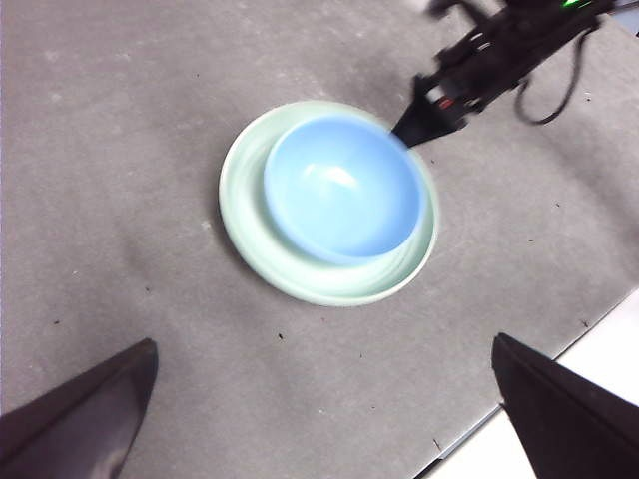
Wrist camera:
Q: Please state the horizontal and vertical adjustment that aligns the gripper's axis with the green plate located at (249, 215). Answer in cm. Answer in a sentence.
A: The sideways and vertical offset from the gripper's axis to the green plate located at (249, 215) is 7.4 cm to the left and 5.5 cm down.
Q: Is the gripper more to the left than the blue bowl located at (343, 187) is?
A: Yep.
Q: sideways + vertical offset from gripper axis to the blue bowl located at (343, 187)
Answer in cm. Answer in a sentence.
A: To center the blue bowl located at (343, 187) on the tool axis, the gripper moves 1.6 cm to the right and 4.2 cm down.
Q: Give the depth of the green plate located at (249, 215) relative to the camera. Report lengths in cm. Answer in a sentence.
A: Measured from the camera, the green plate located at (249, 215) is 42.3 cm away.
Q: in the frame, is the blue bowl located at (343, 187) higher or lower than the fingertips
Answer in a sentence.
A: The blue bowl located at (343, 187) is higher in the frame.
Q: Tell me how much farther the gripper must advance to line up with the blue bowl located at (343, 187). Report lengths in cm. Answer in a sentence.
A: Along the gripper's pointing direction, the blue bowl located at (343, 187) lies ahead of the fingertips by 35.6 cm.
